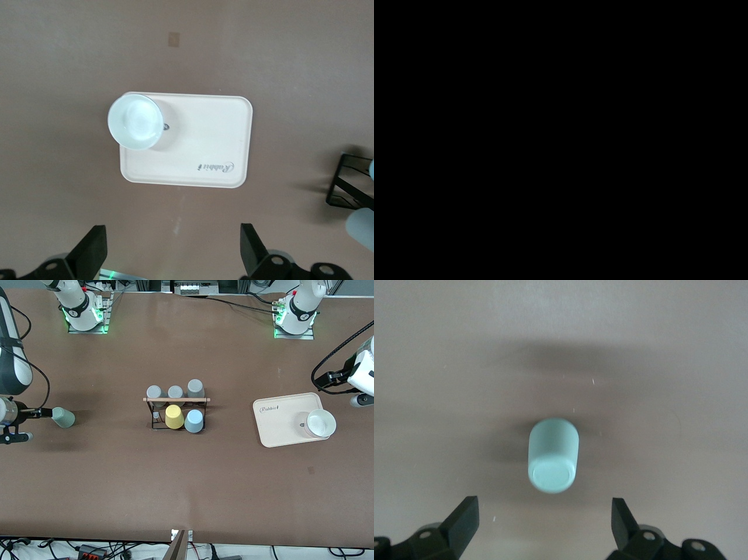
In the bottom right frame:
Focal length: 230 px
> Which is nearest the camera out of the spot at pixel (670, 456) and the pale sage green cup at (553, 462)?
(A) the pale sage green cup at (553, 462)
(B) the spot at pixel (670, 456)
A
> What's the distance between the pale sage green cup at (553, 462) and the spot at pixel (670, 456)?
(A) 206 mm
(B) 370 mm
A
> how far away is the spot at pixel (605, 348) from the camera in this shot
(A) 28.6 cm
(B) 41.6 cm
A
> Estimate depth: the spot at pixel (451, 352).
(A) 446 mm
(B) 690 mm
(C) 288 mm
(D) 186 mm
C
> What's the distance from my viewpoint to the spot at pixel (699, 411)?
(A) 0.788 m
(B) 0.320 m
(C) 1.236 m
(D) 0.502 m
B
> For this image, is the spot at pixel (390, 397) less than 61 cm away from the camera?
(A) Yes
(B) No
A
